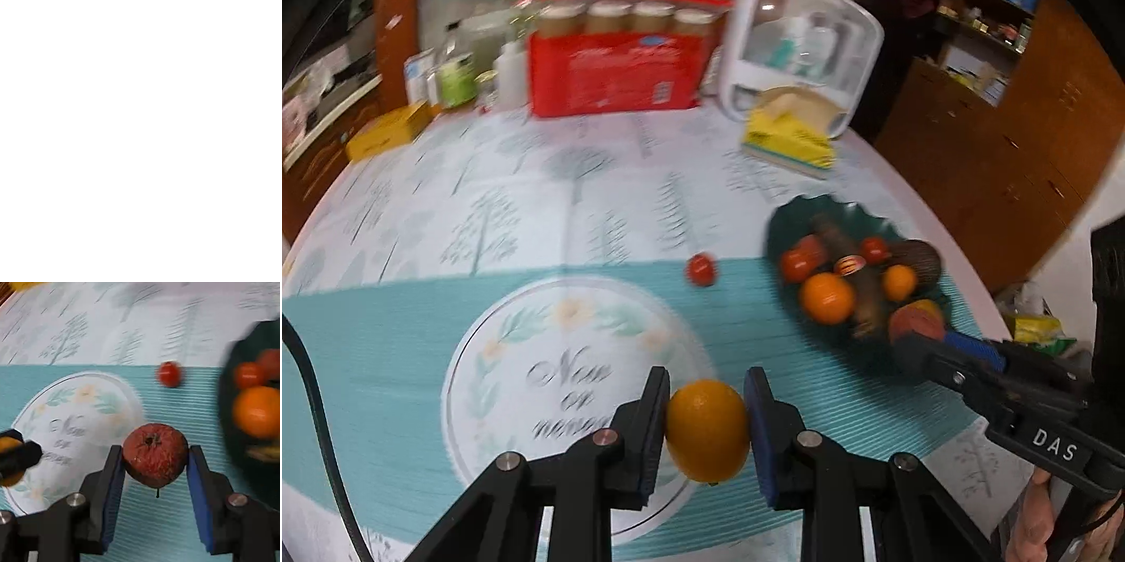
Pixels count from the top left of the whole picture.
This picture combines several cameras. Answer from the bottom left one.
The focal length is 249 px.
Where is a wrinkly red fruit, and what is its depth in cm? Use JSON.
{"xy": [155, 452], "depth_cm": 10.8}
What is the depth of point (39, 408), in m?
0.312
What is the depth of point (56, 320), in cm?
45.2
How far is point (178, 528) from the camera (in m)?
0.178
